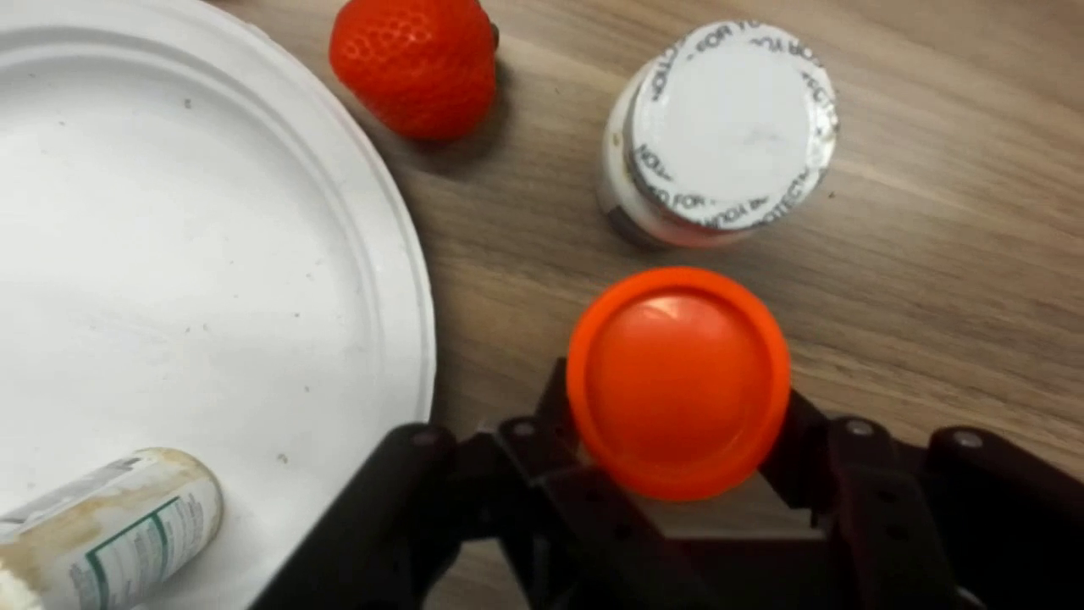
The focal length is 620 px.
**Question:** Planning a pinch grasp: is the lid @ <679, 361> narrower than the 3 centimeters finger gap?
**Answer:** Nope

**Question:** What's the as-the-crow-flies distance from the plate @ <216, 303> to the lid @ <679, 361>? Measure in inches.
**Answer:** ~6.2 inches

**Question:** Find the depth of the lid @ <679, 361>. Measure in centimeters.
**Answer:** Around 15.1 centimeters.

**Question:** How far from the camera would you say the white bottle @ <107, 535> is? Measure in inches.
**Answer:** 6.6 inches.

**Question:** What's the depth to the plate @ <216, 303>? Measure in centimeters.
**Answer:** It's 21.1 centimeters away.

